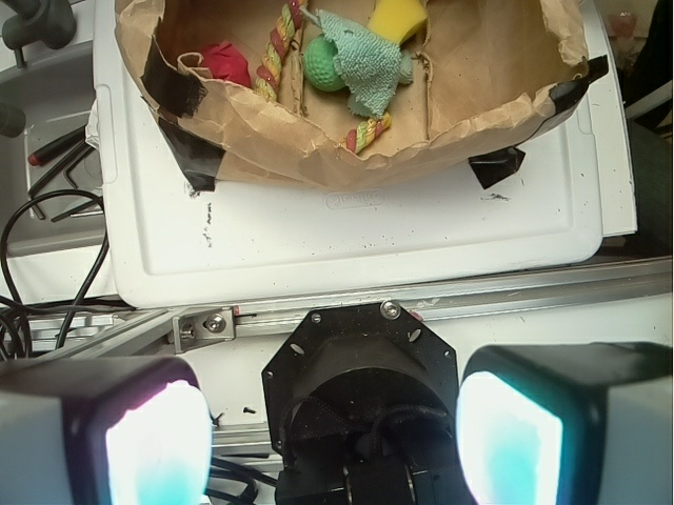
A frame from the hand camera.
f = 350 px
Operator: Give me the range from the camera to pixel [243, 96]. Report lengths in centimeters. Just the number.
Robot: 15.4
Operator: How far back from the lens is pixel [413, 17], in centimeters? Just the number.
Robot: 24.5
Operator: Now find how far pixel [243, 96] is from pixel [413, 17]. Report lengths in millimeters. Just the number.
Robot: 173
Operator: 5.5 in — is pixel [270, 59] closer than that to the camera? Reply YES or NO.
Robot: NO
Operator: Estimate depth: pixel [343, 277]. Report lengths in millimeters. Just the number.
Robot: 289
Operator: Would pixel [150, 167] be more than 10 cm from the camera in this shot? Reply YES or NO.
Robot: YES
